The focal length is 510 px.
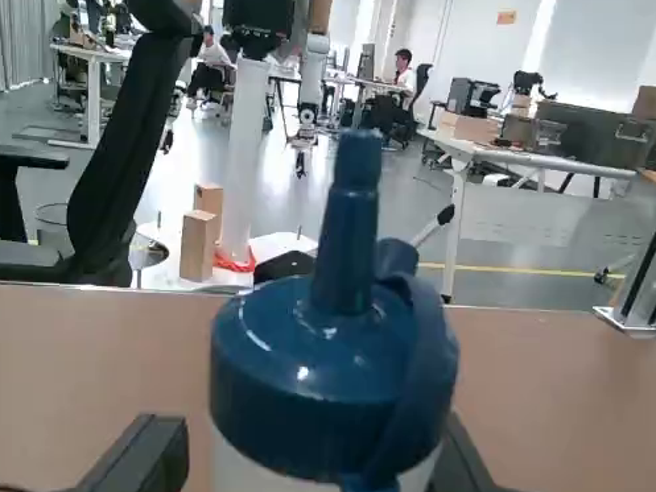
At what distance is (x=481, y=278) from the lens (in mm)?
2729

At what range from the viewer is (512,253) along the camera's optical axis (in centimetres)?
323.5

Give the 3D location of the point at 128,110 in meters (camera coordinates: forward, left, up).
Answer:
(0.772, 0.299, 0.204)

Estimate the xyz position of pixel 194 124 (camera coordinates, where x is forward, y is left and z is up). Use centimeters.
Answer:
(572.2, 148.0, 134.6)

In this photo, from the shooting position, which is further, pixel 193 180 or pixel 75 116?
pixel 75 116

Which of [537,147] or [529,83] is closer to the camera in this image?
[537,147]

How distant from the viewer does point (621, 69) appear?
4193 mm

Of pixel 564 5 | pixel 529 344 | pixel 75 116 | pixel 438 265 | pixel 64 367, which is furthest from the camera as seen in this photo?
pixel 75 116

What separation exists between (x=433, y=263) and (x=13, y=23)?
5.681 m

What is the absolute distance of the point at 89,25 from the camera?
452.4 centimetres

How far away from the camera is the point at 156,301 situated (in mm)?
434

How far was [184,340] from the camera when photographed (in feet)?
1.258

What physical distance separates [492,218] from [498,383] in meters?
1.893

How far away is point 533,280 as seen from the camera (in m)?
2.836

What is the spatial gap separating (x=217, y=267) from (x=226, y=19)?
899mm

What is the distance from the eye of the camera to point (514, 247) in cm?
340.0

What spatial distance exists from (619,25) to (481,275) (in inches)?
114.47
